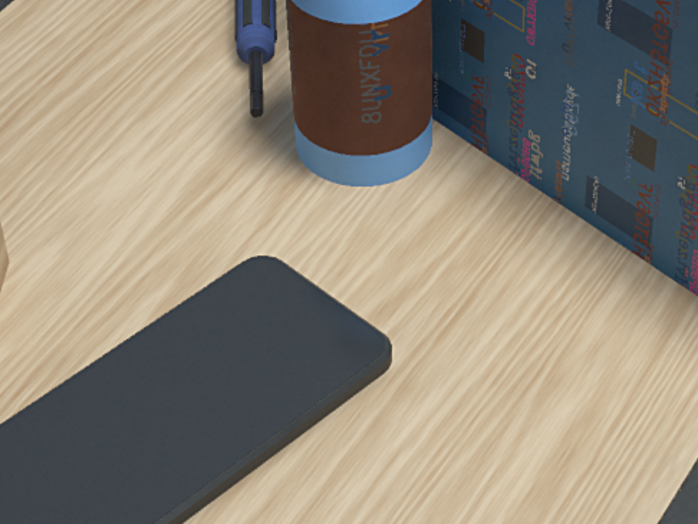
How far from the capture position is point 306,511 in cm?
60.4

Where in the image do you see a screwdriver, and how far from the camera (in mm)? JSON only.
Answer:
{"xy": [254, 15], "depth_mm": 760}

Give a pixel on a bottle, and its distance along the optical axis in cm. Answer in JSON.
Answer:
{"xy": [359, 26], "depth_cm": 65.9}

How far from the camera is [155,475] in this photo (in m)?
0.606

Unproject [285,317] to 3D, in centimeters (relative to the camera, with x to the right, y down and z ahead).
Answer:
(-2.1, 1.9, 65.3)

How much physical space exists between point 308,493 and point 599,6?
18.1 centimetres

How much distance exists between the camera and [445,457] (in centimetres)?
61.8

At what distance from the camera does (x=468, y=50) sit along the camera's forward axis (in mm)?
695

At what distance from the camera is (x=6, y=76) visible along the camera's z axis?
762 mm

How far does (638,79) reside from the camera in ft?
2.067

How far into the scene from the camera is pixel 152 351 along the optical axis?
644 millimetres

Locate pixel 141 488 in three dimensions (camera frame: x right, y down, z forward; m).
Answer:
(-0.064, 0.070, 0.602)

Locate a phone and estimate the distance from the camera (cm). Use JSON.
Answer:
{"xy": [161, 425], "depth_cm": 62.1}

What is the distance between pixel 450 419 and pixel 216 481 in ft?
0.260

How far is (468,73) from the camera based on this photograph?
2.303 feet
